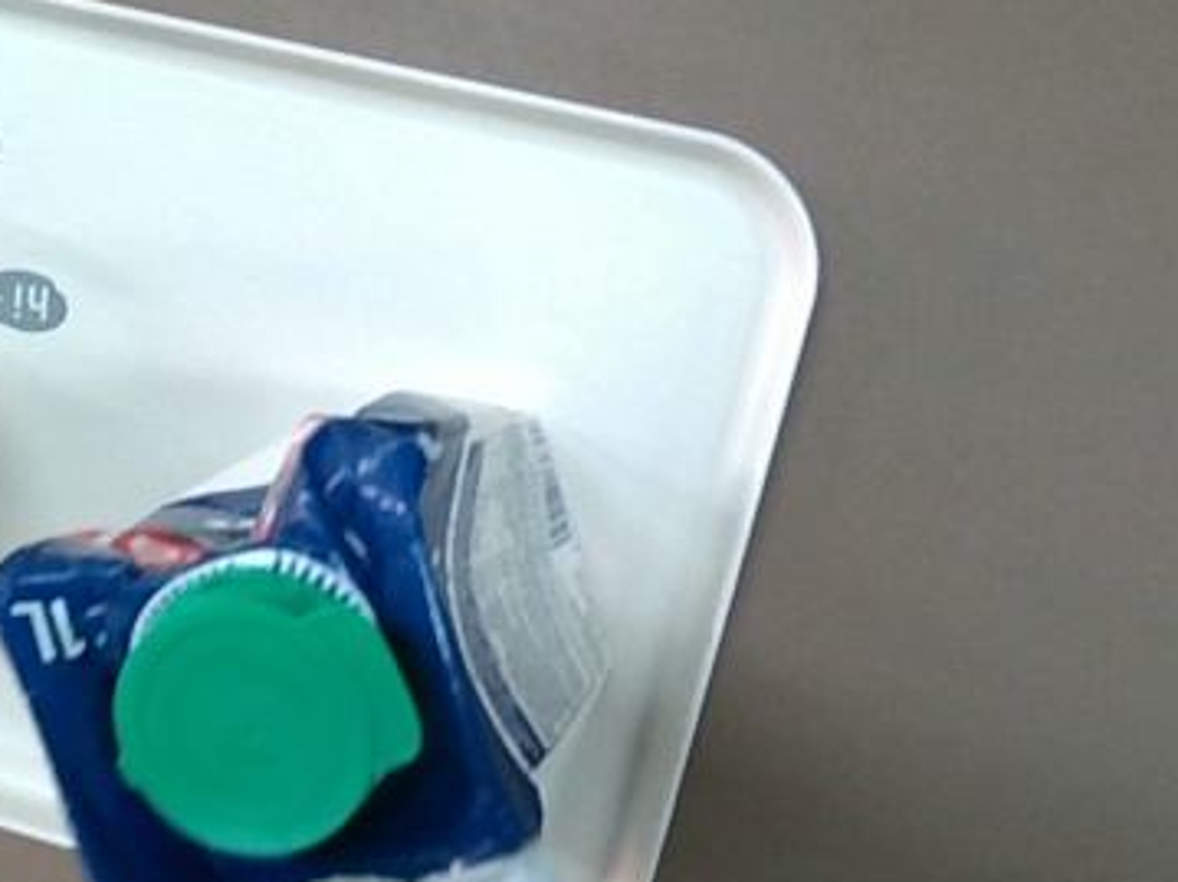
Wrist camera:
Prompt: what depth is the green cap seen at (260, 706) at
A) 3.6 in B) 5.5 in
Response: B

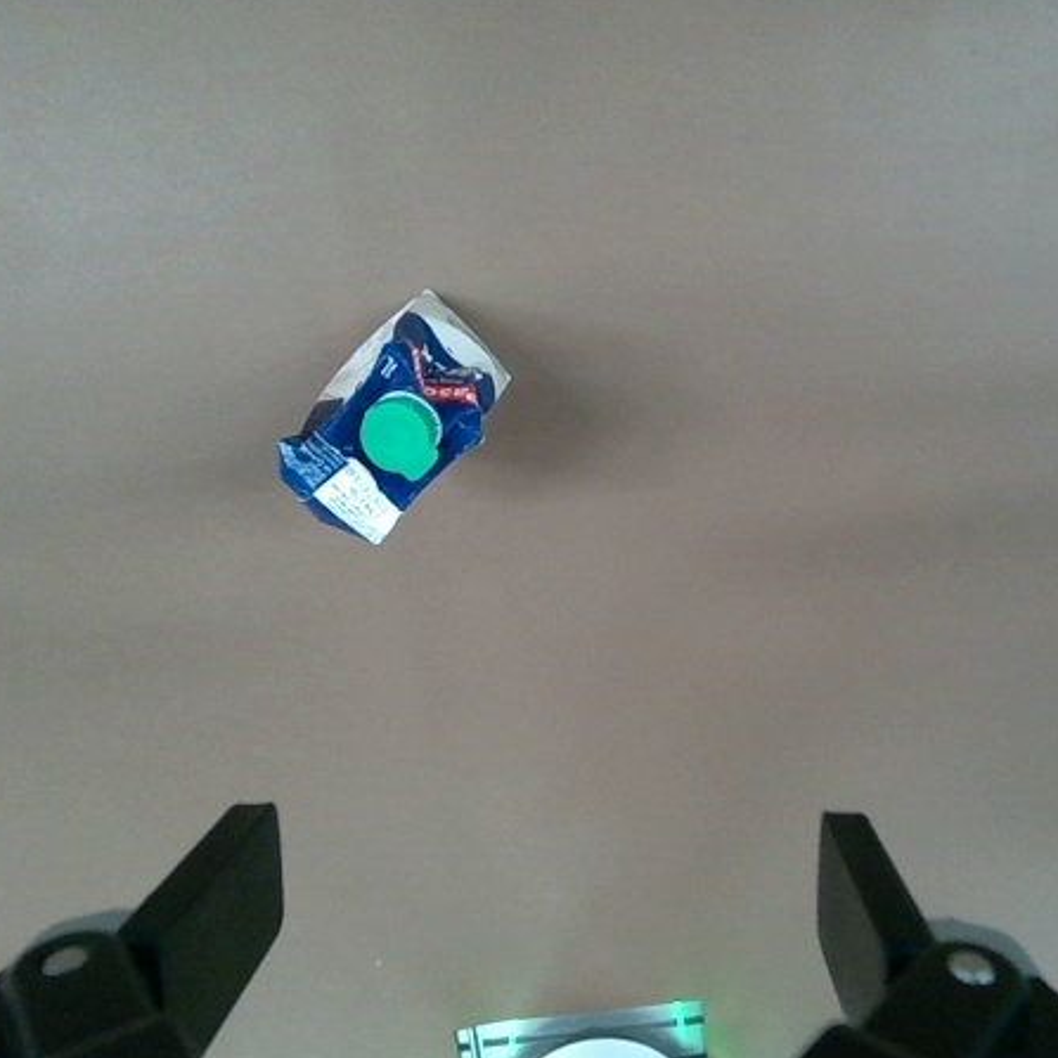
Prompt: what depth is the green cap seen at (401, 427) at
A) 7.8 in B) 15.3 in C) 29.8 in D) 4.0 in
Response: B

